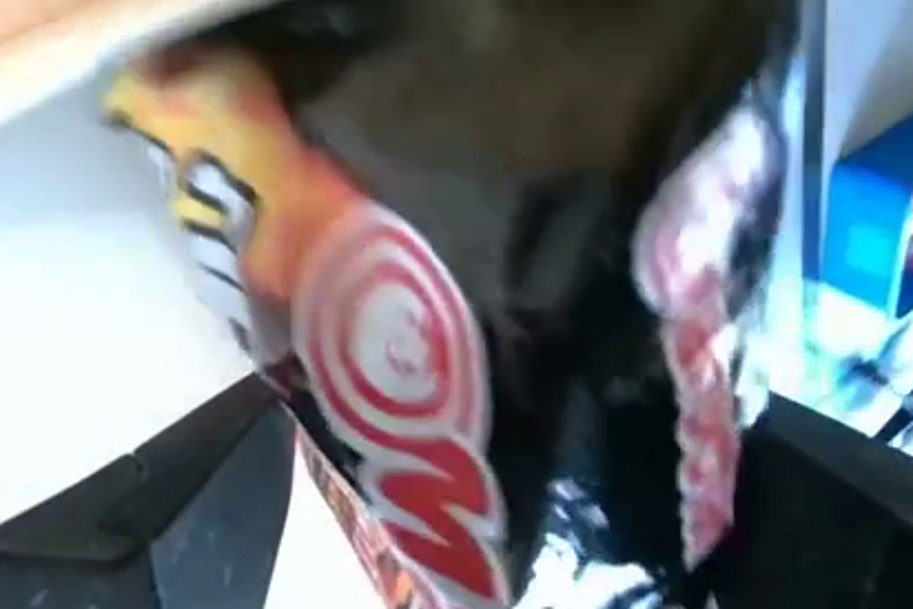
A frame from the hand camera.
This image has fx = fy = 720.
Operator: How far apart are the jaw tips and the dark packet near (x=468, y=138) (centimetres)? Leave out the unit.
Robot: 5.7
